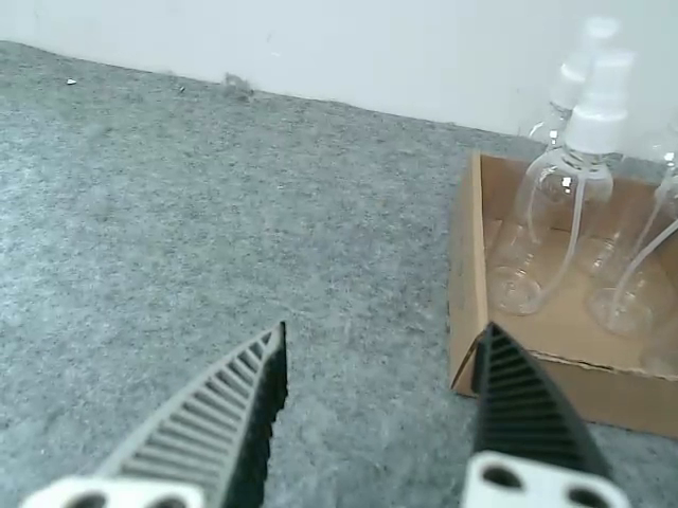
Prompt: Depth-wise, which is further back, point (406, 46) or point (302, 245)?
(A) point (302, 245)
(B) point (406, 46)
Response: B

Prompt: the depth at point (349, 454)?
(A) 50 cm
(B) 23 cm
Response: B

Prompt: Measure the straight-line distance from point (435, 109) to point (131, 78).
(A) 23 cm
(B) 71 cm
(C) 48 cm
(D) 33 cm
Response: D

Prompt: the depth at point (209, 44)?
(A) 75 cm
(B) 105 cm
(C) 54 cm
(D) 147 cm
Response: C

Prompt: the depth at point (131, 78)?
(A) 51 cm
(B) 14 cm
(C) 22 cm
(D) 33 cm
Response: A

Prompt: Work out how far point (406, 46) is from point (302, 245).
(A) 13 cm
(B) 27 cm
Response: B

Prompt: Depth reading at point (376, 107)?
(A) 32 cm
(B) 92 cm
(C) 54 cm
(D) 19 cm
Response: C

